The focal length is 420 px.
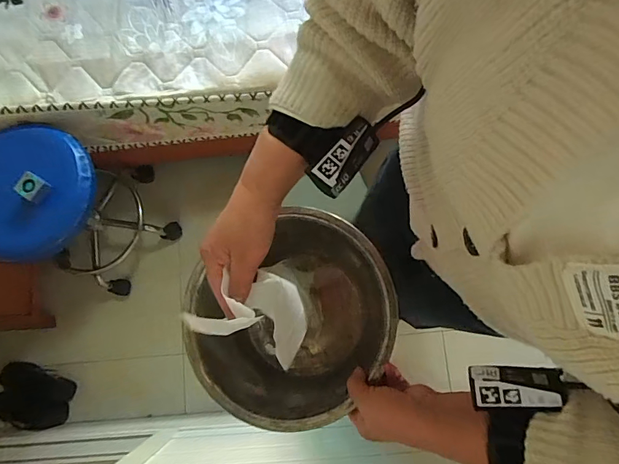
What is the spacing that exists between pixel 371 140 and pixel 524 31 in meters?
0.187

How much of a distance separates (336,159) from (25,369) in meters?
1.391

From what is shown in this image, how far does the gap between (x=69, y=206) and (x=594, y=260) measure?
1002 mm

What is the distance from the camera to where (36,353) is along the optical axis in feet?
4.266

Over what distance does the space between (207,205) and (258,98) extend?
0.614m

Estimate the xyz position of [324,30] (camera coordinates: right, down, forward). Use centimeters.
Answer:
(1.2, -16.4, 34.4)

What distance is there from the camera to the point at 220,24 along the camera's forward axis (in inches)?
38.96

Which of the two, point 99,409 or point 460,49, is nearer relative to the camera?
point 460,49

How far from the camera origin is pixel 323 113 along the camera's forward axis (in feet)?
1.173

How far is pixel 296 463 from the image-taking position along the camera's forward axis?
2.742 ft

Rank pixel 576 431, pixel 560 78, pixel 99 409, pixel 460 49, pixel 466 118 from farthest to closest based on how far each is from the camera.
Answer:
1. pixel 99 409
2. pixel 576 431
3. pixel 466 118
4. pixel 460 49
5. pixel 560 78

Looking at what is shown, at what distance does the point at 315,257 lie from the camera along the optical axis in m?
0.600

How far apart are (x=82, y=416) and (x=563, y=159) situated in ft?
4.801

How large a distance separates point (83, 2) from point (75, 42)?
0.354ft

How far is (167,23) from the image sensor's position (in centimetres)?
99.9

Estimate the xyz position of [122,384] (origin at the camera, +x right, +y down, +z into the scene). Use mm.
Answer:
(-576, 469, 1287)

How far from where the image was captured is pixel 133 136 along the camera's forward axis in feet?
3.561

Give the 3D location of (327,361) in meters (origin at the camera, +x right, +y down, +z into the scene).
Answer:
(0.024, 0.176, 0.570)

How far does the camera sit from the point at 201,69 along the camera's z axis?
0.967 m

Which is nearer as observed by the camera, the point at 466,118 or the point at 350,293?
the point at 466,118

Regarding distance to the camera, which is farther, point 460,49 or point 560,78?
point 460,49

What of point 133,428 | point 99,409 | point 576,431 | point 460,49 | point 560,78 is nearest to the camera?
point 560,78

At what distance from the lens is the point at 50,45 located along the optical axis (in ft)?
3.244
